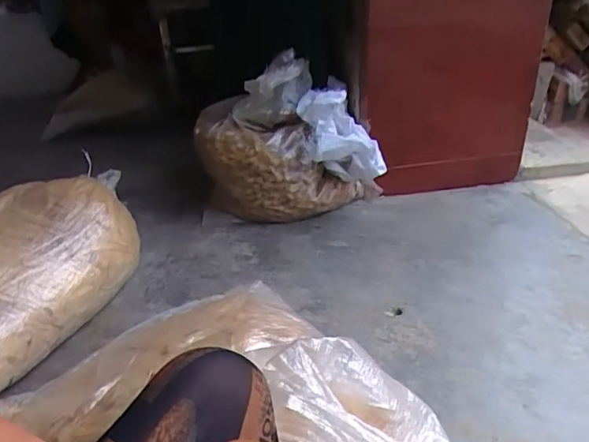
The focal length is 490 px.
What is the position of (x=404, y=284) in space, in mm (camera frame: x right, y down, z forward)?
(262, 151, 1173)

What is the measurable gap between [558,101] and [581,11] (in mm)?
375

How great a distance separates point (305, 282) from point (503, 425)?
521 millimetres

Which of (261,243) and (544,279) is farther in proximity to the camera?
(261,243)

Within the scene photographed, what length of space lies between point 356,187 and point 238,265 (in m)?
0.43

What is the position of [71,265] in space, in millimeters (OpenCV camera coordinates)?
(-454, 91, 1005)

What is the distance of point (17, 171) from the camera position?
1.77m

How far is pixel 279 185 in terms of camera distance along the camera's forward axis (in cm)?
134.1

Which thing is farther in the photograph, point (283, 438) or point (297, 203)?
point (297, 203)

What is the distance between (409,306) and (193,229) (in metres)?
0.64

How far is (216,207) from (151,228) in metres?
0.22

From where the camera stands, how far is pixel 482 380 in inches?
35.59

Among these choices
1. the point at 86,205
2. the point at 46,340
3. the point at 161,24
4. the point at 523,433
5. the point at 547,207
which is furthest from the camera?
the point at 161,24

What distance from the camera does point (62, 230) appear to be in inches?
41.14

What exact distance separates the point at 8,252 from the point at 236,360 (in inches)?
29.85

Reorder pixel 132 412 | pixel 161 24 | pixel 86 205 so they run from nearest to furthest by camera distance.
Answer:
pixel 132 412 < pixel 86 205 < pixel 161 24

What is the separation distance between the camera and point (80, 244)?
1.05 metres

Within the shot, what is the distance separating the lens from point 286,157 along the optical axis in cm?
136.9

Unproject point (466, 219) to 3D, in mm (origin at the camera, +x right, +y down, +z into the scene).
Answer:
(490, -3, 1409)

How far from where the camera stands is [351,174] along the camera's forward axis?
138.0 centimetres

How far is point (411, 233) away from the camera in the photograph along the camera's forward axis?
1348 millimetres

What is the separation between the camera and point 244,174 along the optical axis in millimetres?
1351

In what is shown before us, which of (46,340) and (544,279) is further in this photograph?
(544,279)
